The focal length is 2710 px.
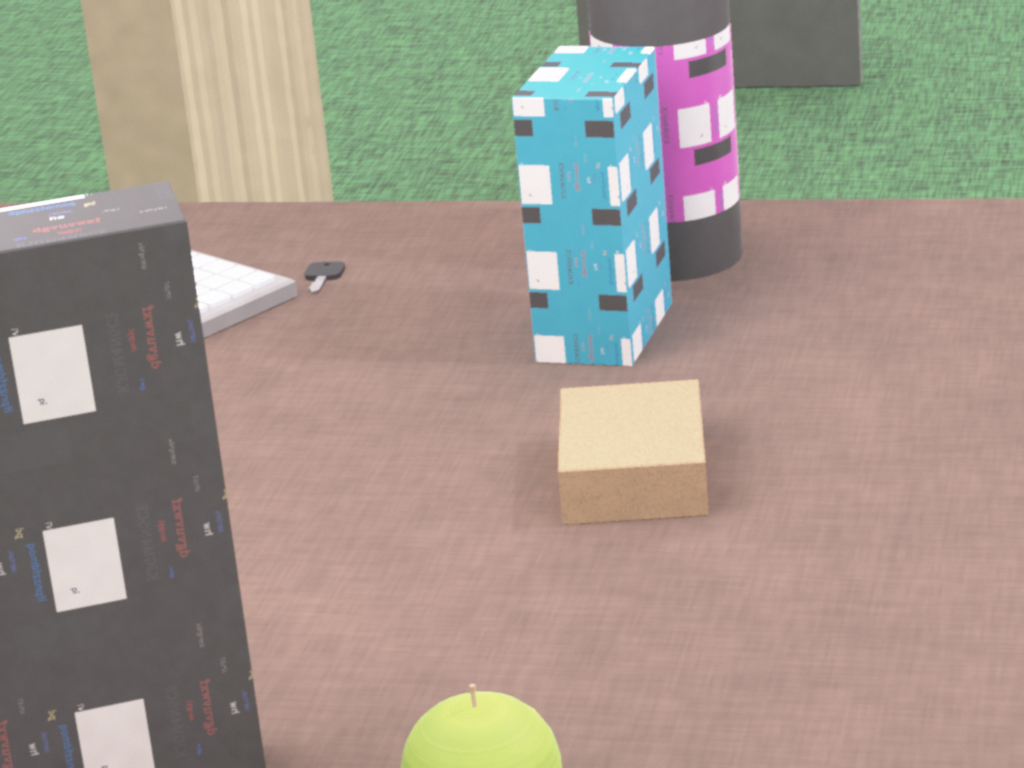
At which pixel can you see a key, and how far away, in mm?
[323,274], 1774 mm

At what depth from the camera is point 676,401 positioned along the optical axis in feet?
4.840

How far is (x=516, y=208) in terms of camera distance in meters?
1.867

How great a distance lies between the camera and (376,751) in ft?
4.042

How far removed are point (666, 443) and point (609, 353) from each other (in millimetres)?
184

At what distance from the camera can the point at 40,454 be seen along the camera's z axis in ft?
3.646

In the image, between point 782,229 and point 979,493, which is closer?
point 979,493

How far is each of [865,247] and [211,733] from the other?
2.331ft

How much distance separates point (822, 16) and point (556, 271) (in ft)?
11.016

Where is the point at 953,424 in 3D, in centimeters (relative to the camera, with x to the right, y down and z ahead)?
(24.3, 2.2, 149.3)

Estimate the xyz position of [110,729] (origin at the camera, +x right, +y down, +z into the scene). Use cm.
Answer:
(-17.3, 14.9, 116.7)

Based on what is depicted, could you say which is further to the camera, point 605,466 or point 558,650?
point 605,466

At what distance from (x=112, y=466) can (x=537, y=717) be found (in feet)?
0.680

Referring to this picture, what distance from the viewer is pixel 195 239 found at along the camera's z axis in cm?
186.7

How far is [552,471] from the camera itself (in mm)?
1483

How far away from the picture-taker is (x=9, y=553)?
1.124 meters

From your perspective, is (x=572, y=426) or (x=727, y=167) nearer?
(x=572, y=426)

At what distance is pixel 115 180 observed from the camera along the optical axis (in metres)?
3.722
